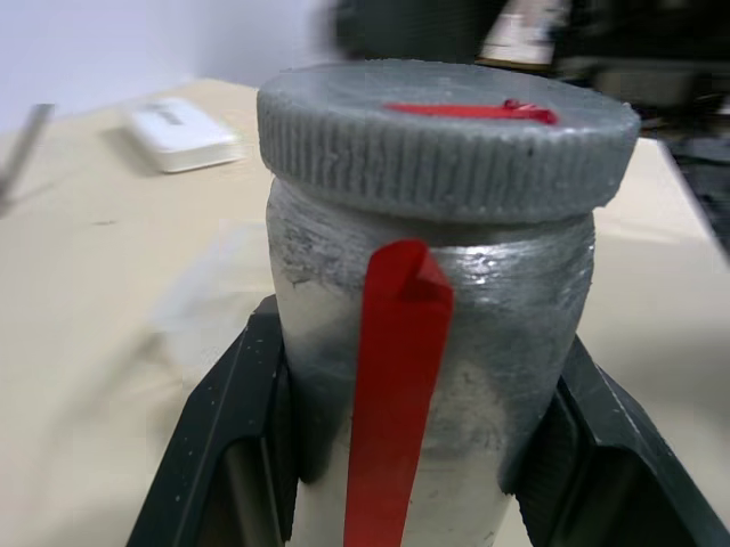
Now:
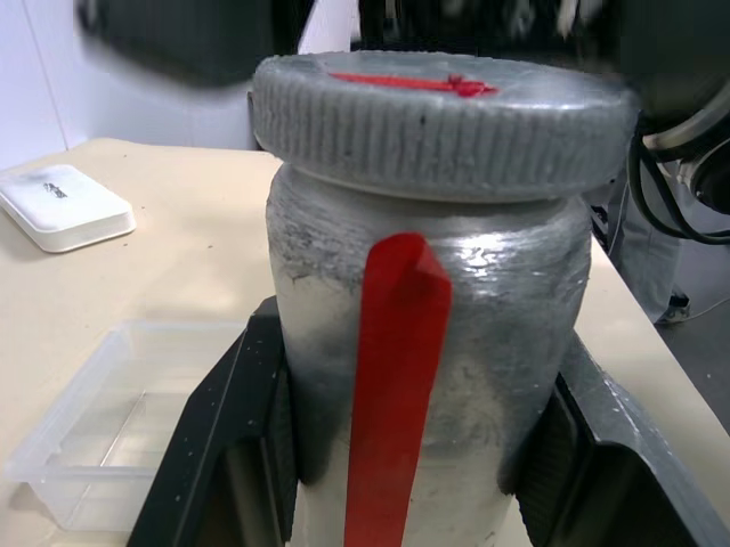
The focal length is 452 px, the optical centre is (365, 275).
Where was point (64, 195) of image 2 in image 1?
[179, 123]
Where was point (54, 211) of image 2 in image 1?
[170, 135]
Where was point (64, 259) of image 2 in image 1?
[176, 178]
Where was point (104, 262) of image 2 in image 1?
[210, 185]
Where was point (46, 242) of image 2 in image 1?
[163, 161]
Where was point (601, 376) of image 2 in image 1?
on the gripper
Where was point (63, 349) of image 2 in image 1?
[177, 252]
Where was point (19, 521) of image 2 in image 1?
[147, 379]
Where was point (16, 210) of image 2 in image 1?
[139, 132]
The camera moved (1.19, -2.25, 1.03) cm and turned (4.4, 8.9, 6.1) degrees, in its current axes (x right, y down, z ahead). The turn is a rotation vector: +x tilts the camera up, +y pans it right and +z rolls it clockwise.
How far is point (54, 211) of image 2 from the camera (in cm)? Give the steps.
In image 1: (170, 135)
Lens distortion: small
With the camera's turn undone = (170, 135) rotated by (-4.4, -8.9, -6.1) degrees = (72, 188)
Disparity in y = 188 - 211 = -23 px
Pixels from centre = 188 - 275 = -87 px
Depth = (focal length * move down - pixels from centre * move ahead) / disparity = (452 * (-2.25) - (-87) * 1.03) / (-23) = (-1017 - (-89.61)) / (-23) = -927.39 / (-23) = 40.3 cm
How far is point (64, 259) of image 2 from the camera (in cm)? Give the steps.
In image 1: (176, 178)
Lens distortion: small
With the camera's turn undone = (176, 178) rotated by (-4.4, -8.9, -6.1) degrees = (82, 233)
Disparity in y = 233 - 259 = -26 px
Pixels from centre = 233 - 275 = -42 px
Depth = (focal length * move down - pixels from centre * move ahead) / disparity = (452 * (-2.25) - (-42) * 1.03) / (-26) = (-1017 - (-43.26)) / (-26) = -973.74 / (-26) = 37.5 cm
